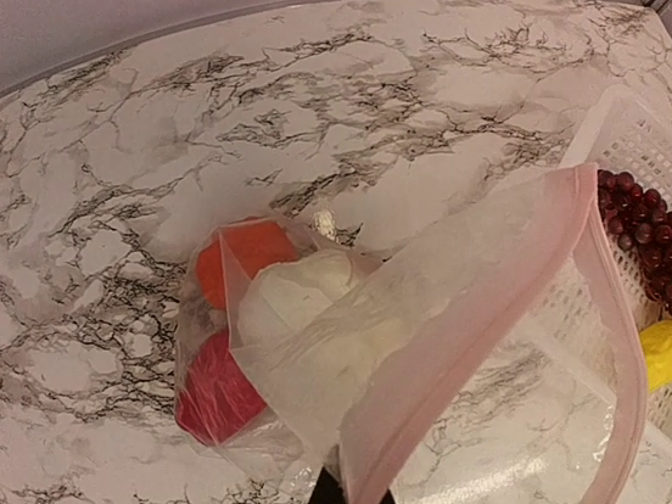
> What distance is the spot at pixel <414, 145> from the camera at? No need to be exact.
Approximately 15 inches
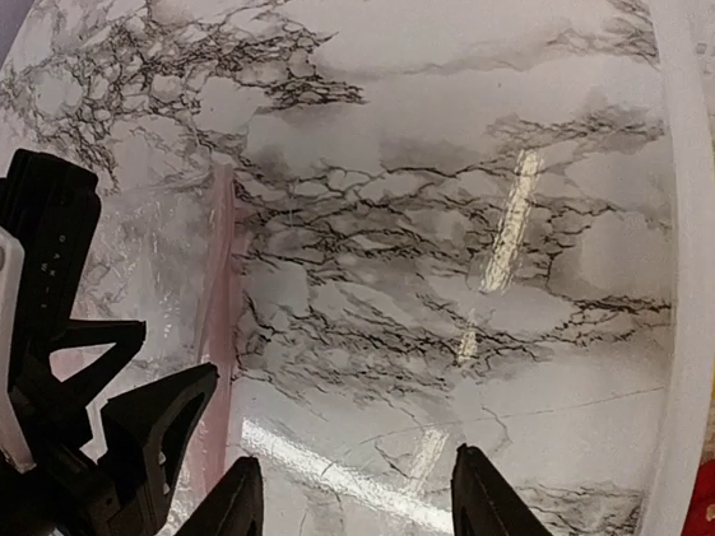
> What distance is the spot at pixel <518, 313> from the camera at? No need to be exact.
Approximately 8 inches
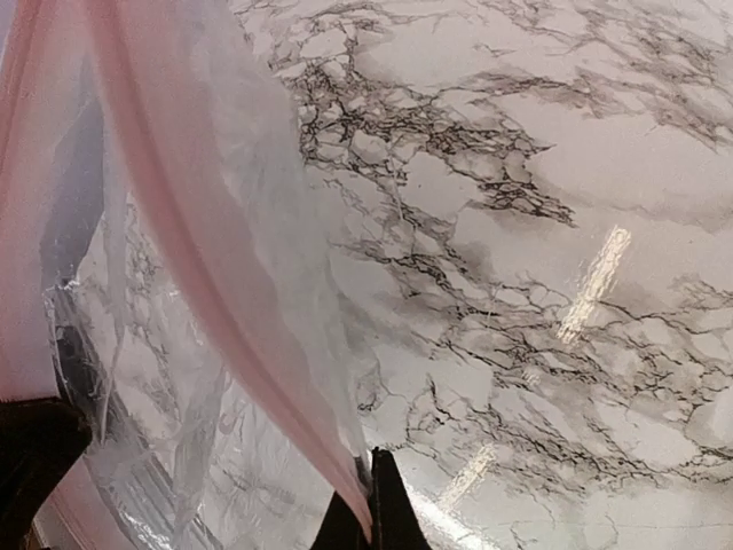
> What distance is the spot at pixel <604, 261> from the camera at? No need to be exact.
Approximately 8 inches
